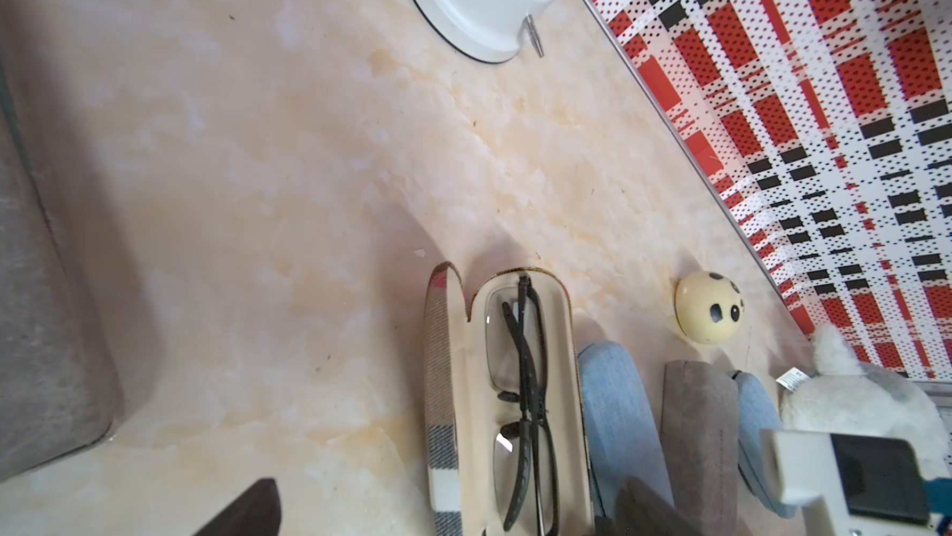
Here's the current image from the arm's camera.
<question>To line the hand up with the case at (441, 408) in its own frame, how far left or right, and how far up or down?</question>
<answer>Left: 2 mm / down: 21 mm.</answer>
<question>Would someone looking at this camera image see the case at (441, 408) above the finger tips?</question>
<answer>Yes.</answer>
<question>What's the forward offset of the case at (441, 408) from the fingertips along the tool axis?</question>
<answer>53 mm.</answer>
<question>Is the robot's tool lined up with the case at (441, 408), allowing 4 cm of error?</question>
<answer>yes</answer>
